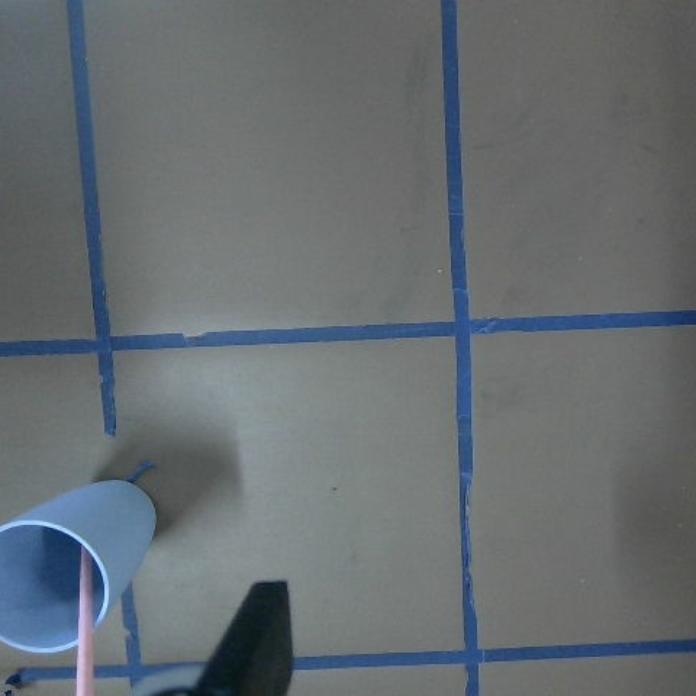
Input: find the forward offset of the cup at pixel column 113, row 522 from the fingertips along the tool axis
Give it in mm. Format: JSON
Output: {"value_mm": 242}
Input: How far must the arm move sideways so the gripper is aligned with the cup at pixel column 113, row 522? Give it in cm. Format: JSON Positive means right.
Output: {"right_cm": -21.2}
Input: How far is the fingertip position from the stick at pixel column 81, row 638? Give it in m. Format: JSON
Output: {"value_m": 0.308}
